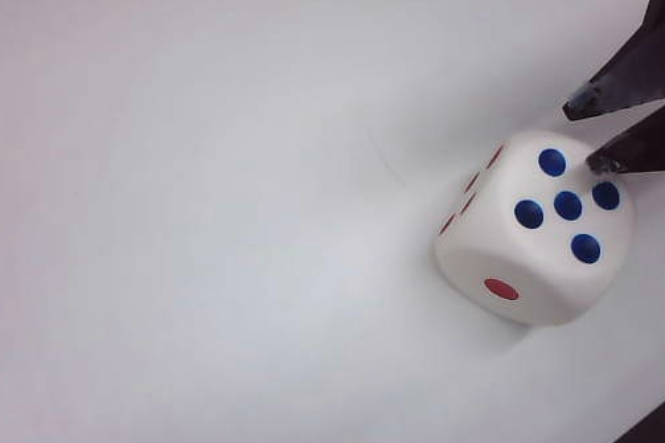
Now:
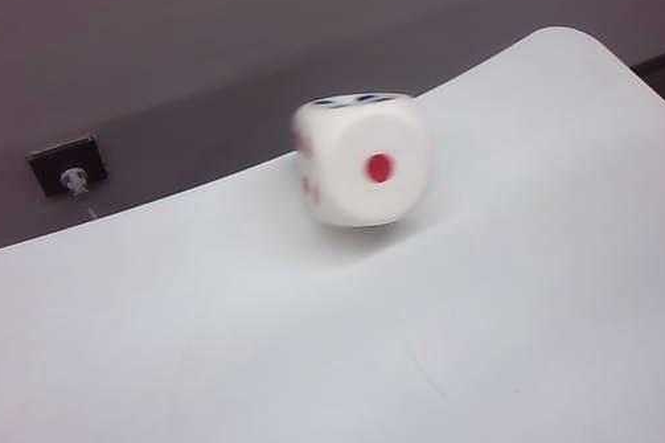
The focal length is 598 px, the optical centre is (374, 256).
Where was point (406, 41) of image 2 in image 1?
out of view
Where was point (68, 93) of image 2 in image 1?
out of view
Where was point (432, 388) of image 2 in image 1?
[391, 177]
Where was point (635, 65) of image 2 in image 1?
out of view
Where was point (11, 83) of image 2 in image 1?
out of view
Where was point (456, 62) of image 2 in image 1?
out of view
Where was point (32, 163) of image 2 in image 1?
out of view
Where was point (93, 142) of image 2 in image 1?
out of view
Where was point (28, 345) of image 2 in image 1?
out of view
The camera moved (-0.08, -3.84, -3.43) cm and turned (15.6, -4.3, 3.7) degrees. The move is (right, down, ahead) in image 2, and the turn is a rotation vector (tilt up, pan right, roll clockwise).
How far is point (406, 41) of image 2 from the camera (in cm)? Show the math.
In image 1: out of view, so can't triangulate
Estimated depth ≈ 104.2 cm
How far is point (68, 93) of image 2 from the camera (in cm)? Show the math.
In image 1: out of view, so can't triangulate
Estimated depth ≈ 77.7 cm
